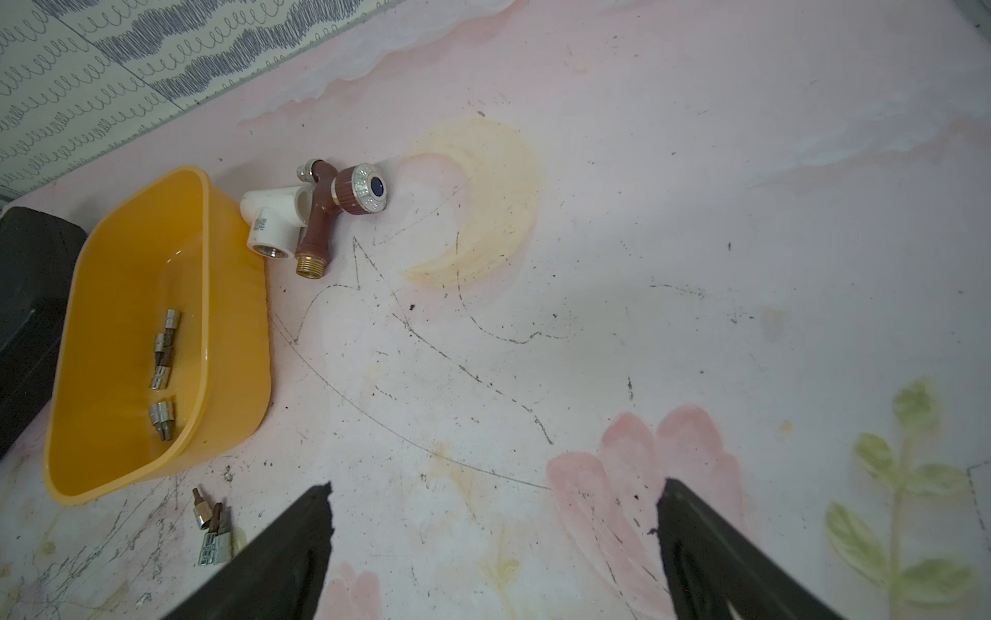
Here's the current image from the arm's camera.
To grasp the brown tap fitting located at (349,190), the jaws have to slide left.
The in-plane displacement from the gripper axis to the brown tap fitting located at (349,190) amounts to 11.8 centimetres left and 3.8 centimetres up.
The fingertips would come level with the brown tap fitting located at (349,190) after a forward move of 22.8 centimetres.
